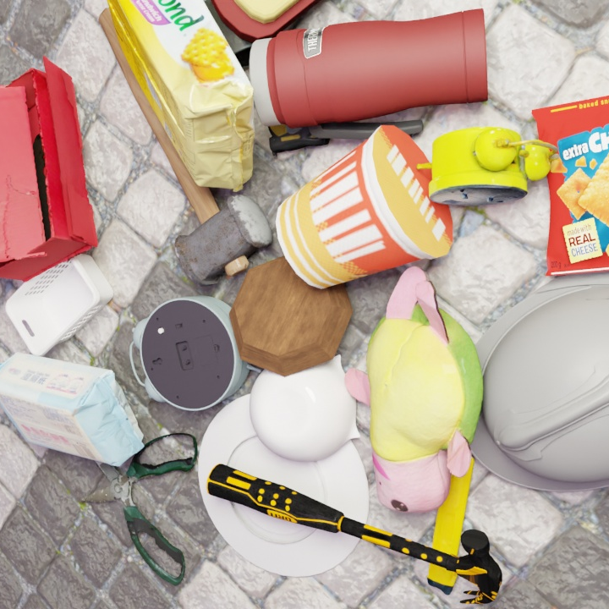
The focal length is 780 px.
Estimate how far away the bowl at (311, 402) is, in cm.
78.7
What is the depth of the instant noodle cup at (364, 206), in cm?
70.9
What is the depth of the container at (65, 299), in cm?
91.9
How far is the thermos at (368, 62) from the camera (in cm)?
68.9
